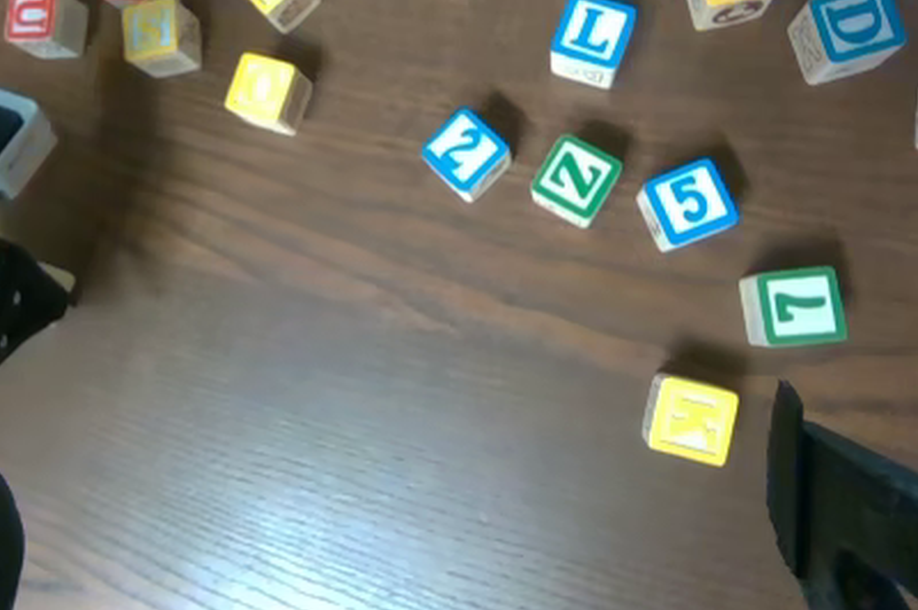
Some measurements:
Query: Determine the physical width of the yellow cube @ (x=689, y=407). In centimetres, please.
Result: 3.3
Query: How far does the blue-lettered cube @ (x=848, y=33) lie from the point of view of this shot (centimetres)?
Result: 30.6
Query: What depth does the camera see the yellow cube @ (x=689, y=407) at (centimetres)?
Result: 30.4
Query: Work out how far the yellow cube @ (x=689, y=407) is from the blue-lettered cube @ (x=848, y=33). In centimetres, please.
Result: 16.8
